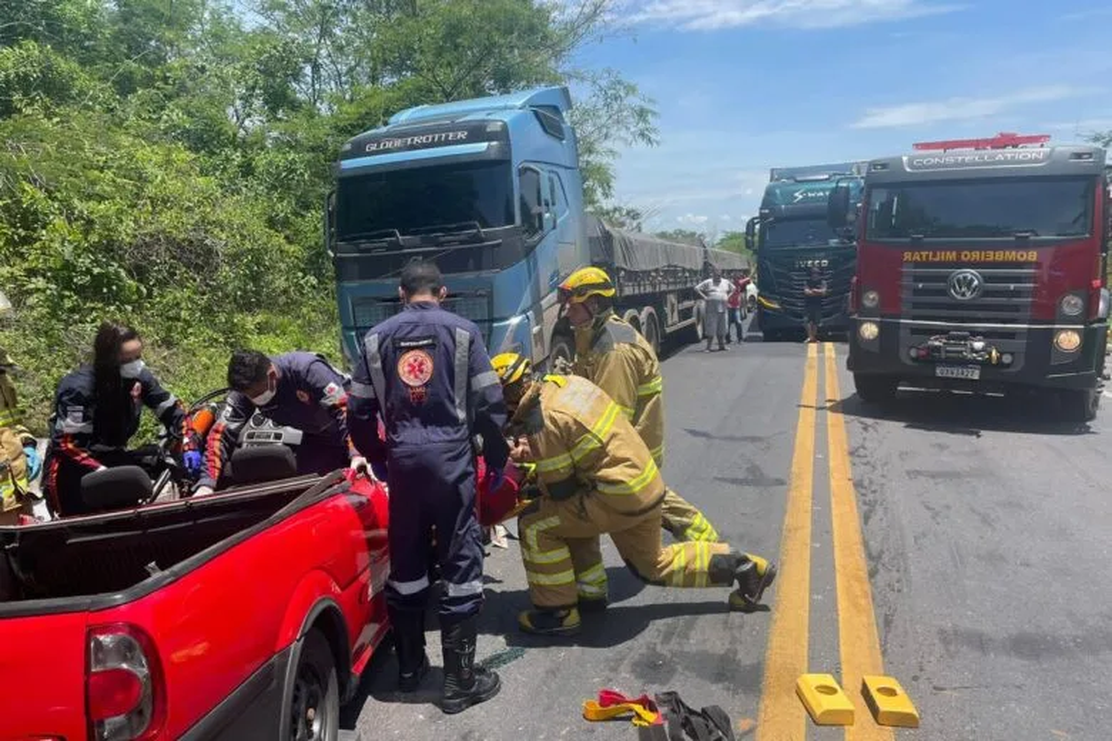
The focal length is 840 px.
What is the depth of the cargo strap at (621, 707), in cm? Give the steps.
Endpoints: (582, 705), (660, 712)
Real span ≈ 29.3 cm
Span in the image = sqrt((660 - 582)^2 + (712 - 705)^2) = 78 px
Depth = focal length * real span / span in the image = 840 * 29.3 / 78 = 315.5 cm
